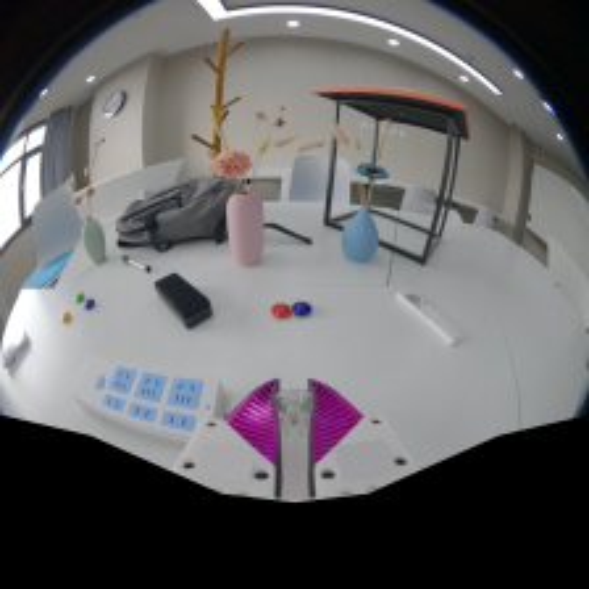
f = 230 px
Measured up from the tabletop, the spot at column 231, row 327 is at 0 mm.
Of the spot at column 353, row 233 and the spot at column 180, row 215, the spot at column 353, row 233 is lower.
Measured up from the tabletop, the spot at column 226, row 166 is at 217 mm.
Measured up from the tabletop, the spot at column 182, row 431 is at 33 mm.
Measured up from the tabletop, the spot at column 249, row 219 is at 106 mm.
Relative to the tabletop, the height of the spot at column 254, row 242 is 54 mm.
